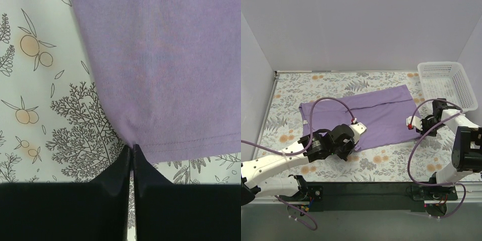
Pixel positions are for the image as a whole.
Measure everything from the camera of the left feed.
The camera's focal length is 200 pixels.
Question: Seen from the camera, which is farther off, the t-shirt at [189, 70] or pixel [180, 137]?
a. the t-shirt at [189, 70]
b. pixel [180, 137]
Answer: b

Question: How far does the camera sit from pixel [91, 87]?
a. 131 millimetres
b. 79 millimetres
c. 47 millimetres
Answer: a

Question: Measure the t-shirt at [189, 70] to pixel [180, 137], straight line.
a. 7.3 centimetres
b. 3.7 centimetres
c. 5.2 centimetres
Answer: c

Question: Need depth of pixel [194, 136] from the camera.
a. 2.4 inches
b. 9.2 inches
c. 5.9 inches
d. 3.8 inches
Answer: c

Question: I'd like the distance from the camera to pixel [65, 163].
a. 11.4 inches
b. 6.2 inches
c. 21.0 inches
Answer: b

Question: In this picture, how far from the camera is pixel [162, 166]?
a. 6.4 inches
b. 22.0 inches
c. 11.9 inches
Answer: a

